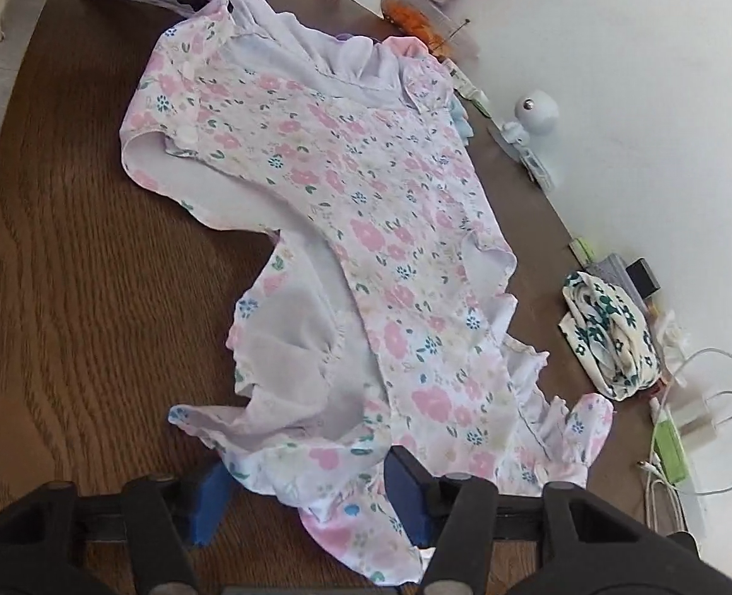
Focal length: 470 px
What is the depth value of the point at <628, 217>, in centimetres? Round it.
70 centimetres
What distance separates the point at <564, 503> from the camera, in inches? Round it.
3 inches
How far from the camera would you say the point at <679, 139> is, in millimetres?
636 millimetres
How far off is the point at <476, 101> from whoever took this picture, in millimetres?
882 millimetres
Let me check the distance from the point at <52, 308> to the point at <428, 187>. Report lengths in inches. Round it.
12 inches
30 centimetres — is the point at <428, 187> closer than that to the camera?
no
